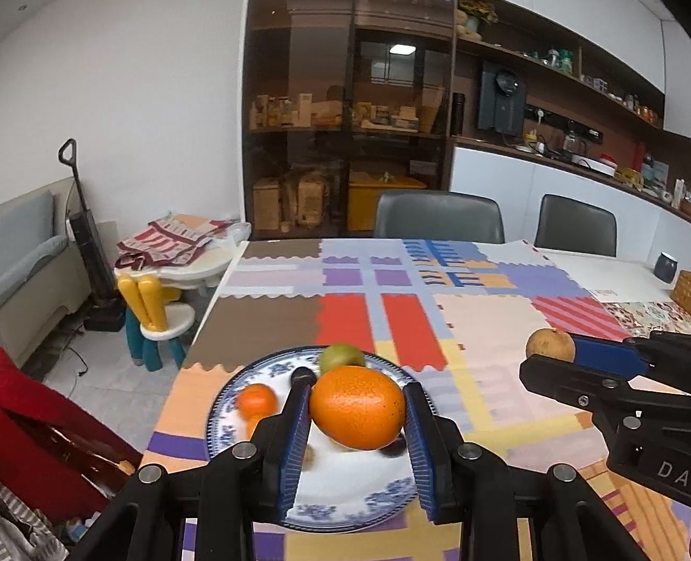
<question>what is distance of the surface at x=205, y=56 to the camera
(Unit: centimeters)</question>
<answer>Estimated at 120.8cm.</answer>
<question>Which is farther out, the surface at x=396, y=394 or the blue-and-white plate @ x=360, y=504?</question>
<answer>I'd go with the blue-and-white plate @ x=360, y=504.</answer>
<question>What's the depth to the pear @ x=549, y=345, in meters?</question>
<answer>It's 0.132m away.</answer>
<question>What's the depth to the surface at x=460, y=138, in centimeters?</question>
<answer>I'd estimate 113.7cm.</answer>
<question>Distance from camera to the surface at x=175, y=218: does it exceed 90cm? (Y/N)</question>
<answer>Y</answer>
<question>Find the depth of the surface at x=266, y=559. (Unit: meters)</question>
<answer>Depth: 0.163m.</answer>
